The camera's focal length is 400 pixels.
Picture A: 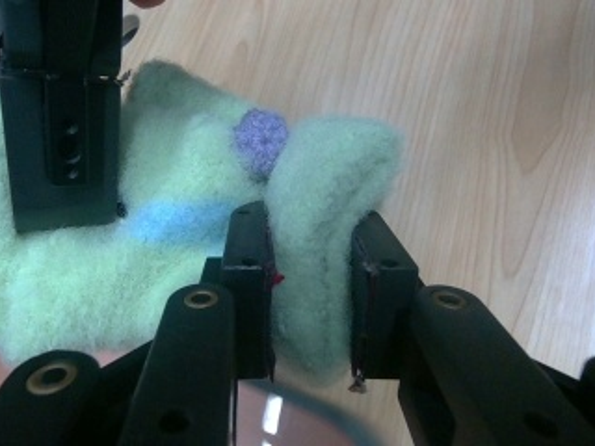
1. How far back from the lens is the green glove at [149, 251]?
~104 mm.
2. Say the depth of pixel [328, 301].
~88 mm.
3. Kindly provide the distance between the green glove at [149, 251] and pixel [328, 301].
~49 mm.
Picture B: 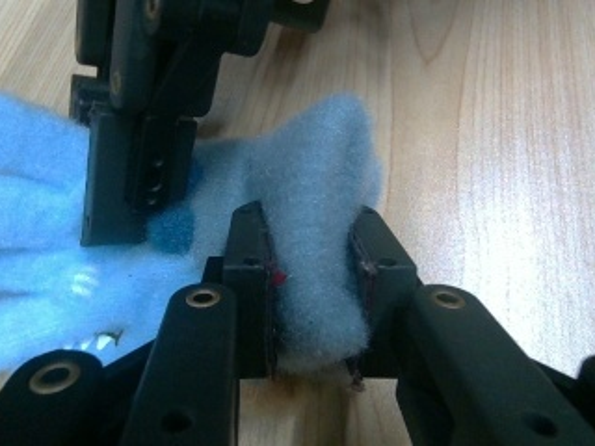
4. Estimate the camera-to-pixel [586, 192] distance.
~119 mm.
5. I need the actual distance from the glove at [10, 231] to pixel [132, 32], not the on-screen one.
~60 mm.
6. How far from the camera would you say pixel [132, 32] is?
~75 mm.
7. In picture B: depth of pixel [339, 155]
~91 mm.
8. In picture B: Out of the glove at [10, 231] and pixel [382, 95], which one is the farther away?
Pixel [382, 95].
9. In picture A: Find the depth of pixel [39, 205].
~100 mm.
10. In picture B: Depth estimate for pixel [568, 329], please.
~104 mm.
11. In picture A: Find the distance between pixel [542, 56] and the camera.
~244 mm.
